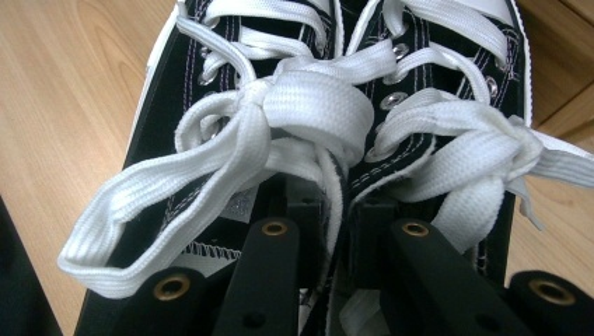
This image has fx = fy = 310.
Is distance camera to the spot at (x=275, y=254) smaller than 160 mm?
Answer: Yep
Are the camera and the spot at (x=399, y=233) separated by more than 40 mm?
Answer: Yep
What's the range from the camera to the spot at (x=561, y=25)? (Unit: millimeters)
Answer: Looks like 294 mm.
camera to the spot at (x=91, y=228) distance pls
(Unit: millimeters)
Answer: Roughly 92 mm.
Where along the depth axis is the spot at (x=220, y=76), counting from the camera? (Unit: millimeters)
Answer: About 136 mm from the camera.
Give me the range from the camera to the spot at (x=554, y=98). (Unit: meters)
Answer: It's about 0.266 m away.
